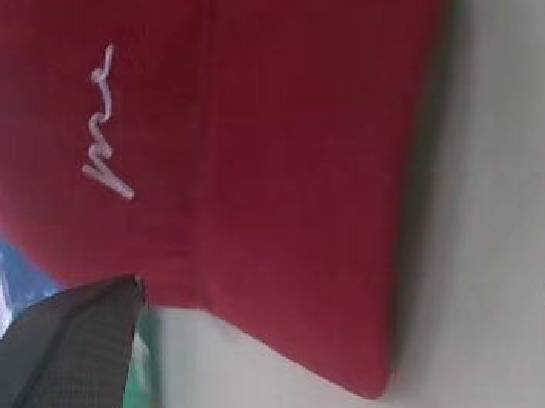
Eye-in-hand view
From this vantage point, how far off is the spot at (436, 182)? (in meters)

Roughly 0.172m from the viewpoint.

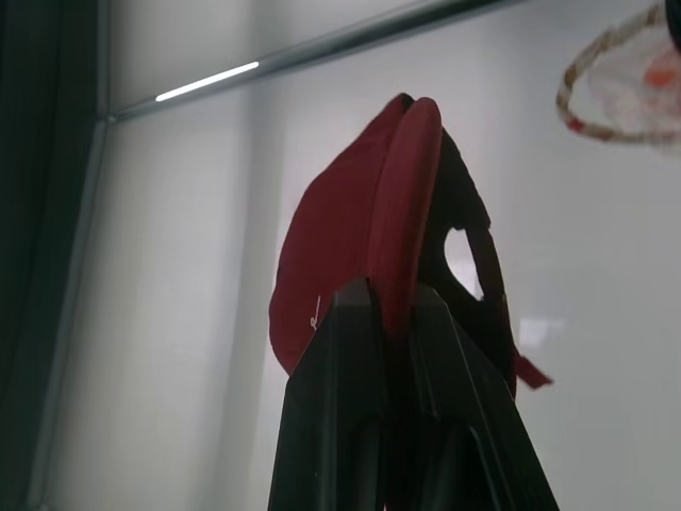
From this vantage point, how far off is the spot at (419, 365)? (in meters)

Roughly 0.068m from the viewpoint.

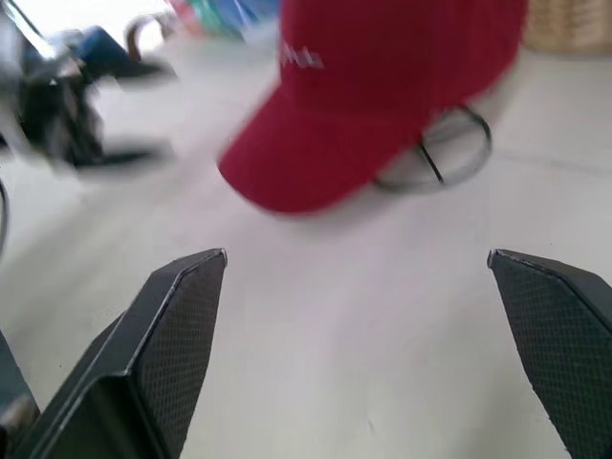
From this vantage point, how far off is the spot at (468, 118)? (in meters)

Roughly 0.366m from the viewpoint.

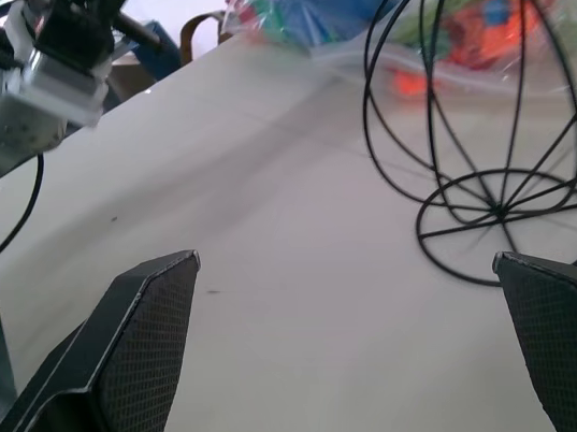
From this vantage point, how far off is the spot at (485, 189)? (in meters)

Roughly 0.359m from the viewpoint.

